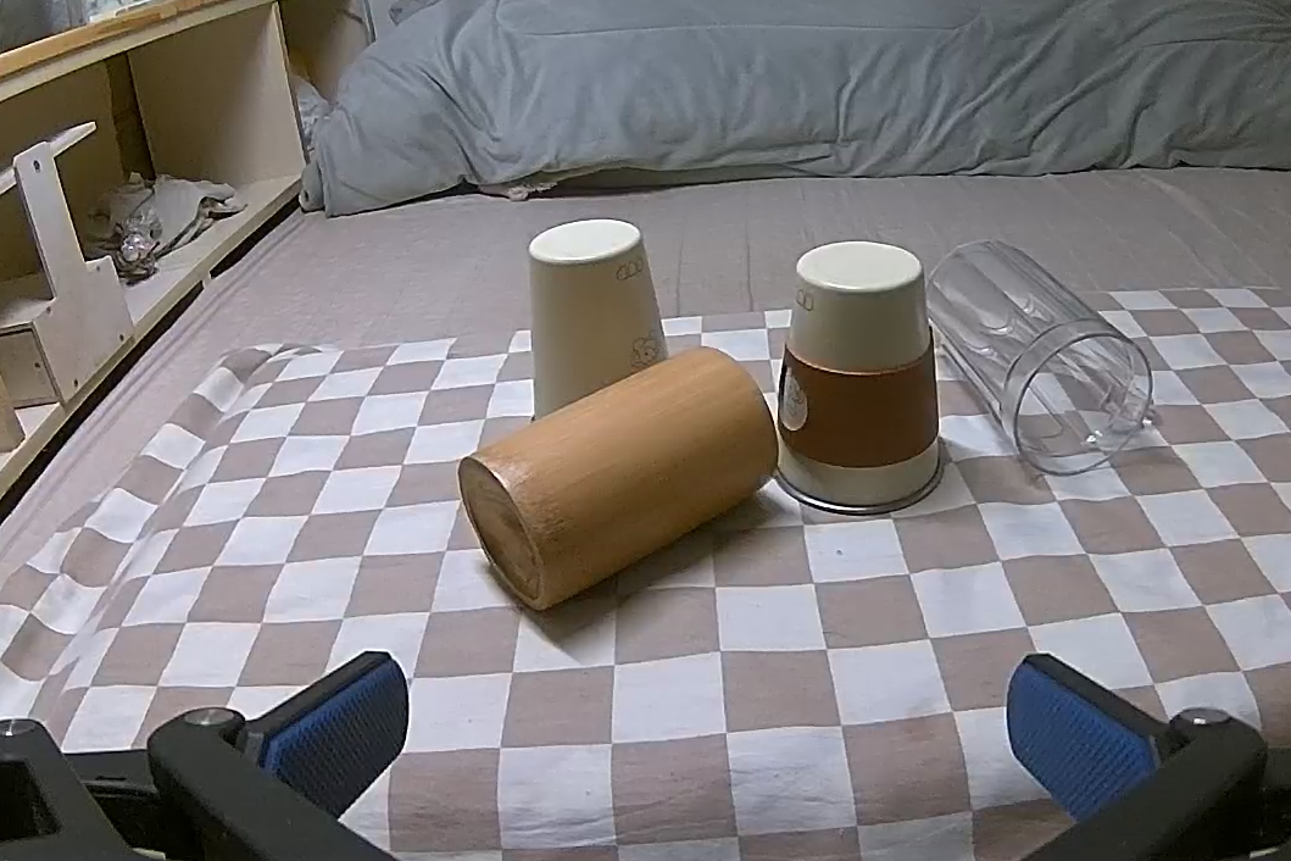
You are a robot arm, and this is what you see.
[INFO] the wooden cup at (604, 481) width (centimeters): 6.8
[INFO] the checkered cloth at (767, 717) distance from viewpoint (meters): 0.307
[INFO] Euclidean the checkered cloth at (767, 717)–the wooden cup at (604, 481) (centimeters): 10.8
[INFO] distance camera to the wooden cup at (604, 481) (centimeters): 34.6
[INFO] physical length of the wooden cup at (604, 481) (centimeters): 13.2
